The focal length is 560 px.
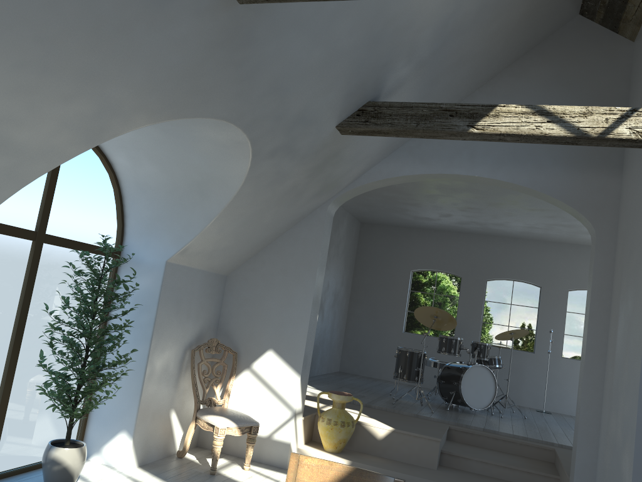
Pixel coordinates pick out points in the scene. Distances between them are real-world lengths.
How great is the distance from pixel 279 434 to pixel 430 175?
3018 millimetres

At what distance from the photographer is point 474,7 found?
4.23 meters

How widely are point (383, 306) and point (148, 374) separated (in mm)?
6414

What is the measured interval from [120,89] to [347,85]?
1786 millimetres

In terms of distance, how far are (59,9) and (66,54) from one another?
25 cm

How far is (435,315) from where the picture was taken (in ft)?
26.0

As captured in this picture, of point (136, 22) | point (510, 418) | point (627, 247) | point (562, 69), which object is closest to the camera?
point (136, 22)

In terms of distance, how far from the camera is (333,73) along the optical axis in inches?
155

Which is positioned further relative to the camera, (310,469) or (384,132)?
(384,132)

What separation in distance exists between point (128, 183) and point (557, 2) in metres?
4.14

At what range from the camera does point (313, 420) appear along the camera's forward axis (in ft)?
20.3

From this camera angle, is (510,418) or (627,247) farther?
(510,418)

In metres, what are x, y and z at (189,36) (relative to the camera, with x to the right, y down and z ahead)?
(-0.69, -1.07, 2.91)

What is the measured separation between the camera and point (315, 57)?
12.0ft

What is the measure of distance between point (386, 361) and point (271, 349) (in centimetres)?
518

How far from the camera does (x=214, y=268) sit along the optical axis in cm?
570

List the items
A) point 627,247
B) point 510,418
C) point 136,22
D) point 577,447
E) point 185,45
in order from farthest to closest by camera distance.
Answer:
point 510,418
point 577,447
point 627,247
point 185,45
point 136,22

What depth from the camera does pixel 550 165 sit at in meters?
5.23

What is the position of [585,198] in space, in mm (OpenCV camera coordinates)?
(2424, -387, 5087)

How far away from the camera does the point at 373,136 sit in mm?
5150

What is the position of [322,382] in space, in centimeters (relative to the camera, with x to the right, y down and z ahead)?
(2, 220, 865)

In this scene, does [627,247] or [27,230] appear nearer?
[27,230]

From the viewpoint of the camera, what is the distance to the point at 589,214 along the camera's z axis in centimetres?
506
